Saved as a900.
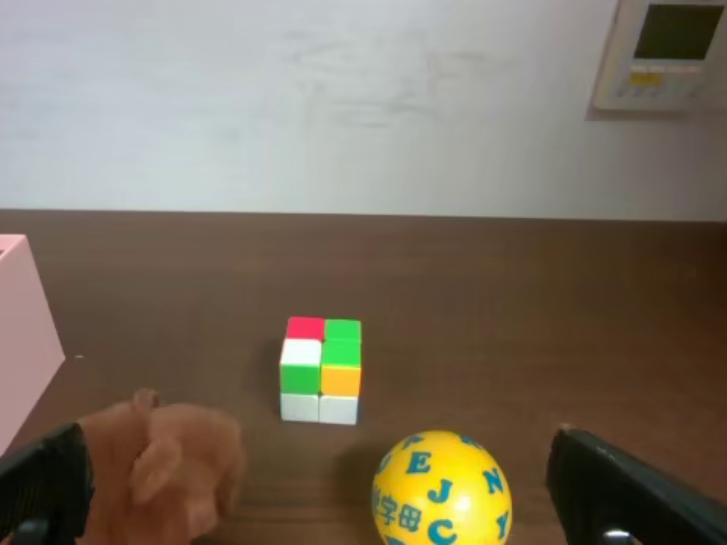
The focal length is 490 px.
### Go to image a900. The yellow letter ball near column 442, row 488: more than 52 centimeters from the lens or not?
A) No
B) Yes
A) No

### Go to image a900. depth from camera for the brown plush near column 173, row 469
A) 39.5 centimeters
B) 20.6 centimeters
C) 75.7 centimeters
B) 20.6 centimeters

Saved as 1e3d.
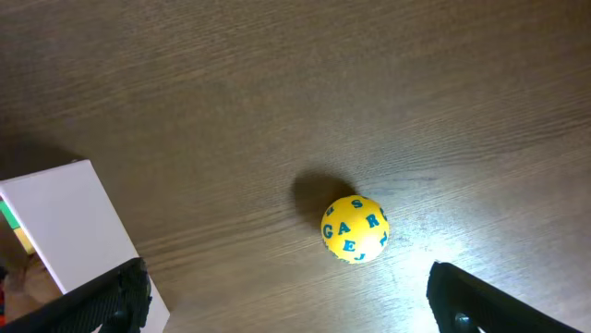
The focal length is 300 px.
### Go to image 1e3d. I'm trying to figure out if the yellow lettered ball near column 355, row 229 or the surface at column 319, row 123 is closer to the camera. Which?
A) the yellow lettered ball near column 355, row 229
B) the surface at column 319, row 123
A) the yellow lettered ball near column 355, row 229

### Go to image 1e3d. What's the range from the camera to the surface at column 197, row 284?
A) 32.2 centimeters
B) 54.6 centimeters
A) 32.2 centimeters

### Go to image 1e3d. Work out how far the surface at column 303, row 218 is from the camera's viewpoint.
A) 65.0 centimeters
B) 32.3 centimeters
B) 32.3 centimeters

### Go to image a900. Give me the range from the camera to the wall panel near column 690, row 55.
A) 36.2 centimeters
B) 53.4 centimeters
B) 53.4 centimeters

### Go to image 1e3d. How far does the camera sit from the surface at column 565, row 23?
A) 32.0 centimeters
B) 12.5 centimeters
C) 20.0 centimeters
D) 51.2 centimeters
A) 32.0 centimeters

